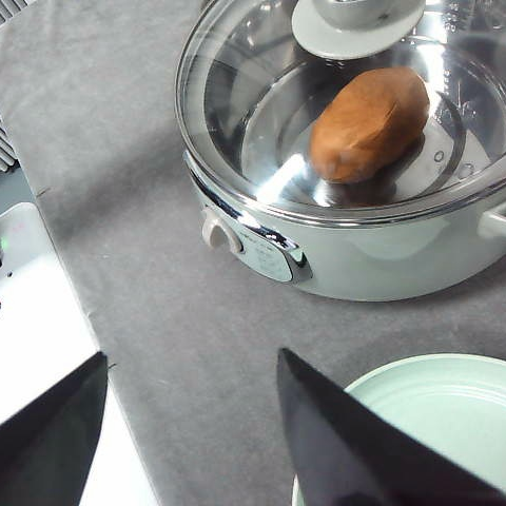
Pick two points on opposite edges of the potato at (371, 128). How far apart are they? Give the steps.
Real size ≈ 5.9 cm
Edges: (337, 94), (398, 155)
Size in pixels = √((398 − 337)² + (155 − 94)²) = 86 px
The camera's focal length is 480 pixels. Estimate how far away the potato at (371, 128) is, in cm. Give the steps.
Depth = focal length × real size ÷ size in pixels = 480 × 5.9 ÷ 86 = 32.9 cm
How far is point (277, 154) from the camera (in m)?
0.396
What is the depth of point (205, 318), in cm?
39.9
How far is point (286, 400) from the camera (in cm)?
11.2
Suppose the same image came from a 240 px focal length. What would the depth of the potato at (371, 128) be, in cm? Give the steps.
Depth = focal length × real size ÷ size in pixels = 240 × 5.9 ÷ 86 = 16.5 cm
